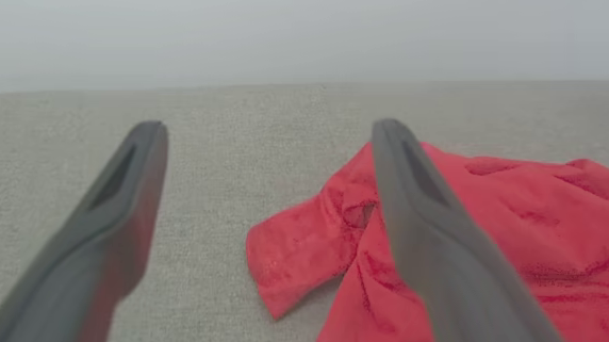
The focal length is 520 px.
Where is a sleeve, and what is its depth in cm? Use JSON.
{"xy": [305, 242], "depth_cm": 28.8}
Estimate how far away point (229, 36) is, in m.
0.682
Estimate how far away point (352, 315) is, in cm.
25.9
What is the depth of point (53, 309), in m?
0.066
